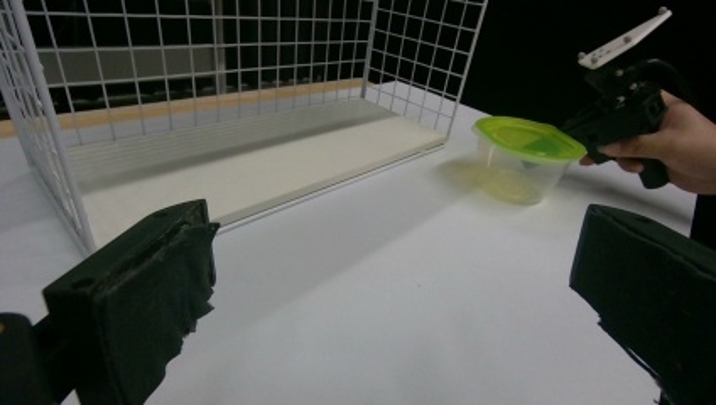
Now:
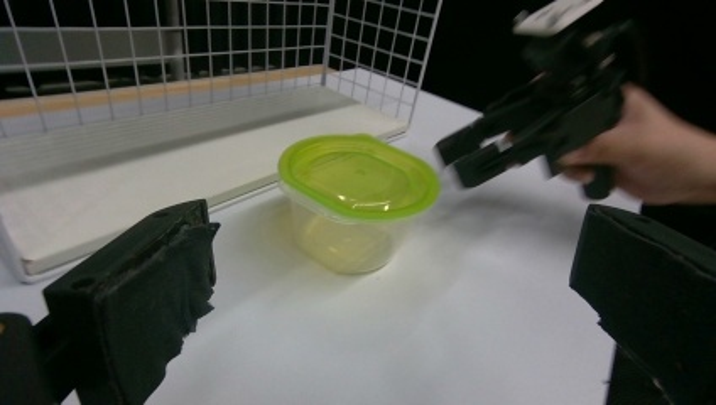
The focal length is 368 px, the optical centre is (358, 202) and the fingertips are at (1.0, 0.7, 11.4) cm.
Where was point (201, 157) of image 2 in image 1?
[251, 166]
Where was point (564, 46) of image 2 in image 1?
[606, 75]
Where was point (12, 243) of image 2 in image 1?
[92, 240]
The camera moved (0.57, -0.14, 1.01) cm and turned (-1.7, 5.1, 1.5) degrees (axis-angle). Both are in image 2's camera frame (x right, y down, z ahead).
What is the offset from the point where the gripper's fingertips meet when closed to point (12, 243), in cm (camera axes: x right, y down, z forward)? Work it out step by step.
Same point in image 1: (92, 240)
Lens distortion: small
Without the rotation = (92, 240) rotated by (1.7, -5.1, -1.5) degrees = (41, 239)
Disparity in x = 41 − 12 = 29 px
Pixels from centre = 41 − 358 = -317 px
Depth = (focal length × move right − pixels from centre × move ahead) ÷ disparity = (368 × 0.57 − (-317) × 1.01) ÷ 29 = (209.76 − (-320.17)) ÷ 29 = 529.93 ÷ 29 = 18.3 cm
Right of the camera ≈ -17.4 cm
Down from the camera ≈ 2.1 cm
From the fingertips = (right, down, depth) − fingertips = (-17.4, 2.1, 18.3) − (1.0, 0.7, 11.4) = (-18.4, 1.4, 6.9) cm
Between the fingers? no
